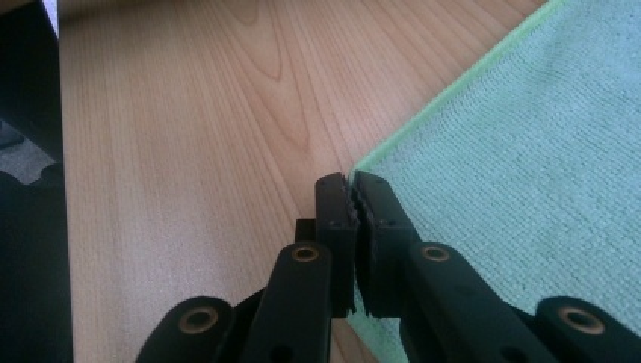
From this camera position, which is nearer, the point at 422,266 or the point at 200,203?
the point at 422,266

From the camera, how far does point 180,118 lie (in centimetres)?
14.7

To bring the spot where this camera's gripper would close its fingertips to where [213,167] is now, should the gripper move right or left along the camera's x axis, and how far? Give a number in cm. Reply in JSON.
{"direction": "left", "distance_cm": 5.2}

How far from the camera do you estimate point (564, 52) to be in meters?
0.14

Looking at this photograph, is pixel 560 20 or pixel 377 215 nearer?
pixel 377 215

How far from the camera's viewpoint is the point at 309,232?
8.6 cm

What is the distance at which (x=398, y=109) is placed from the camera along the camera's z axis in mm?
137

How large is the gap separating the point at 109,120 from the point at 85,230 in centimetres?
5.3

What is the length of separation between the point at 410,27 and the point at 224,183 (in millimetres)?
112

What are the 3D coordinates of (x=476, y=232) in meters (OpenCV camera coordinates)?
(0.045, 0.015, 0.094)

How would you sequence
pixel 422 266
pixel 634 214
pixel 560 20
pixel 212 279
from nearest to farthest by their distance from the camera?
pixel 422 266 < pixel 634 214 < pixel 212 279 < pixel 560 20

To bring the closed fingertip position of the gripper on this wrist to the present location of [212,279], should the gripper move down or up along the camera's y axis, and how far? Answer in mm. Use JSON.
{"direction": "down", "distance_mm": 28}

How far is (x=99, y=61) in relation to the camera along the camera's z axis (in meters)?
0.17

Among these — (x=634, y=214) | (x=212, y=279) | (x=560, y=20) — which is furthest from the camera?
(x=560, y=20)

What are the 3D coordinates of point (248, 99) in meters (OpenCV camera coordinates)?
(-0.032, -0.037, 0.148)

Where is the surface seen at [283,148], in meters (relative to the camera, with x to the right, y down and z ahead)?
(-0.015, -0.013, 0.135)

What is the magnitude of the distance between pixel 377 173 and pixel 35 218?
0.529 ft

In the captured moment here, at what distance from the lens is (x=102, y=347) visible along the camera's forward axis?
4.36 inches

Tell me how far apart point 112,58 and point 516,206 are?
19.2cm

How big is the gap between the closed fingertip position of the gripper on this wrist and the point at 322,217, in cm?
3.4

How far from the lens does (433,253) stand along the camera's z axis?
71mm

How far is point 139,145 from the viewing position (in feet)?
0.47

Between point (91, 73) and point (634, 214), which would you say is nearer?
point (634, 214)

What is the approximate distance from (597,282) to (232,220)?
11.4 cm

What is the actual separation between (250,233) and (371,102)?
7.4 cm

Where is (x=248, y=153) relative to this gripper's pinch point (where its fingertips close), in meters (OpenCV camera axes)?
(-0.038, -0.018, 0.024)

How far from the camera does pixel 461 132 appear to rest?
11.3 centimetres
